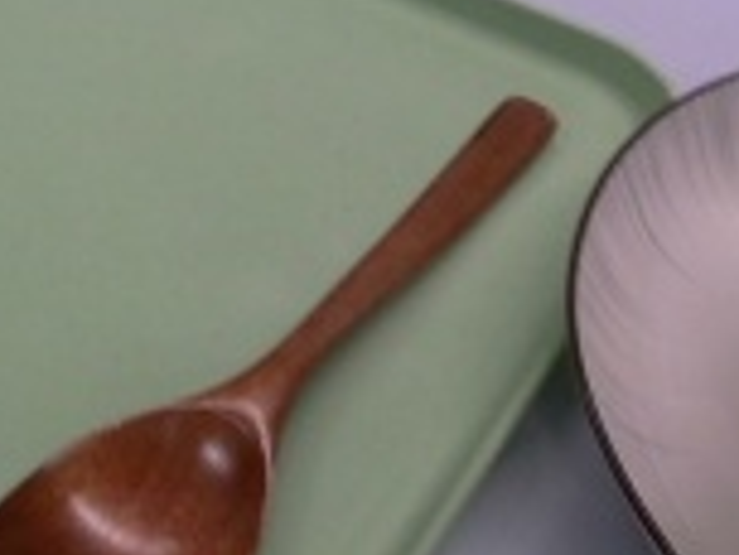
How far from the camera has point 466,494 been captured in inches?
7.33

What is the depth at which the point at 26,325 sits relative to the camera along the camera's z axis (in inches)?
8.60

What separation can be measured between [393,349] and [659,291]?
0.057 metres

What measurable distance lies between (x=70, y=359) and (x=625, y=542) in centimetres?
11.4

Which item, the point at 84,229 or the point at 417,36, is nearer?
the point at 84,229

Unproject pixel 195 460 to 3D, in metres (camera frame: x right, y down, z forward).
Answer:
(-0.031, 0.032, 0.187)

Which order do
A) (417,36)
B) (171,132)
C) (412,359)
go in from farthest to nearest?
(417,36)
(171,132)
(412,359)

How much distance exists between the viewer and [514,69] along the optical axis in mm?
281

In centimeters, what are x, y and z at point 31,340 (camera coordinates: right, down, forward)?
(-6.9, 1.3, 21.6)

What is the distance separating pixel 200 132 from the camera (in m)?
0.259

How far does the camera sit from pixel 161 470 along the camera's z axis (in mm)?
185

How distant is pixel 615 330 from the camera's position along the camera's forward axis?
0.668ft

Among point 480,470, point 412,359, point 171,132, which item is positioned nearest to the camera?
point 480,470

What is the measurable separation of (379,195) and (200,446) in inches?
3.32

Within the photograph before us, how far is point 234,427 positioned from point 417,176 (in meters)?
0.088

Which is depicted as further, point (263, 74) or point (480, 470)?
point (263, 74)

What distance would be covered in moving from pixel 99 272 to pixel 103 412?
36 mm

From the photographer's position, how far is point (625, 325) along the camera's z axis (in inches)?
8.20

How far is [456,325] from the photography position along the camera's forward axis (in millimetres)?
224

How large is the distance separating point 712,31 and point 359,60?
0.106 meters

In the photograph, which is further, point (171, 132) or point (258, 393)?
point (171, 132)

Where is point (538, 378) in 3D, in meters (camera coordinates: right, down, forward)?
(0.033, 0.020, 0.205)

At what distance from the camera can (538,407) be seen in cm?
21.3
